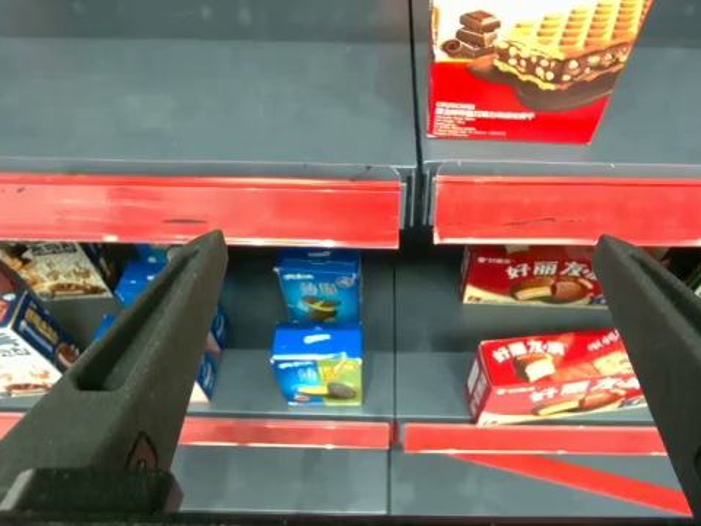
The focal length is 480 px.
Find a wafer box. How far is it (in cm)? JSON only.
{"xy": [529, 60], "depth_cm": 23.1}
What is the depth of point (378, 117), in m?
0.295
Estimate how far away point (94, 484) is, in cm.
6.0
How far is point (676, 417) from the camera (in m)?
0.089
